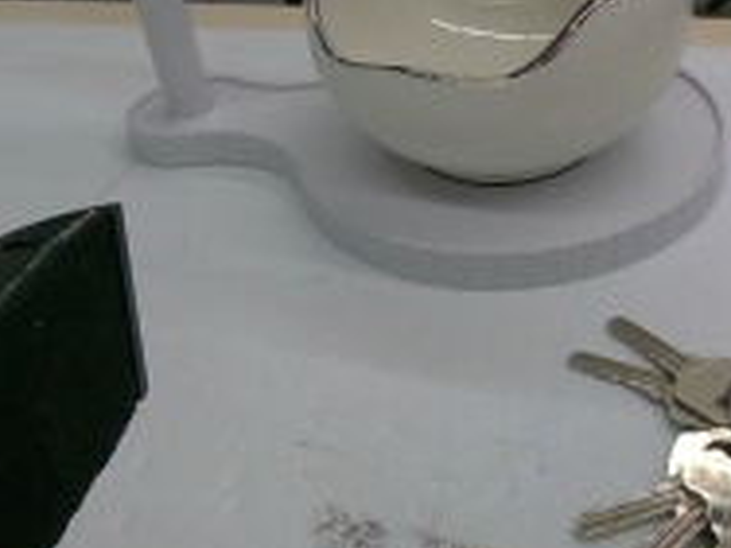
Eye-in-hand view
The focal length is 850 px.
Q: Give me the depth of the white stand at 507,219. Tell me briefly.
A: It's 11.2 inches away.
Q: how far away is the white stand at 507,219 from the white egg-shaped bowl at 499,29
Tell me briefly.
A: Approximately 3.7 inches.
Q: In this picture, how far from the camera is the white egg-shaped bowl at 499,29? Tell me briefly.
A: Its depth is about 13.1 inches.
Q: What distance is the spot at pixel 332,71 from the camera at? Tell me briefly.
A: Its depth is about 10.8 inches.
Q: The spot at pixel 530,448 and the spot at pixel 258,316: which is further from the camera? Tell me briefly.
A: The spot at pixel 258,316, it's more distant.
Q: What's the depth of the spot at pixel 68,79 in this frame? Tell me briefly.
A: Estimated at 17.7 inches.
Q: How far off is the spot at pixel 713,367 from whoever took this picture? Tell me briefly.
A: Roughly 9.1 inches from the viewpoint.
